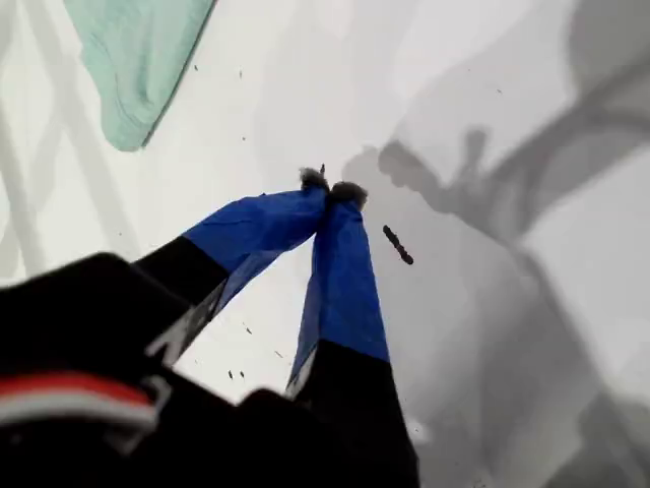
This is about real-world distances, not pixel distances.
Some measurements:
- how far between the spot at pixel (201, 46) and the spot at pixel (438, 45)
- ~14.7 cm
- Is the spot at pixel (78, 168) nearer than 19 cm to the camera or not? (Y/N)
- N
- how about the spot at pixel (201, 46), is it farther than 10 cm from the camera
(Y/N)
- Y
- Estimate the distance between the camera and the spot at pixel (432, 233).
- ~18.6 cm
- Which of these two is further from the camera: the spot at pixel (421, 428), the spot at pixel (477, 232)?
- the spot at pixel (421, 428)
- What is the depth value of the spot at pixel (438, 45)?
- ~17.6 cm
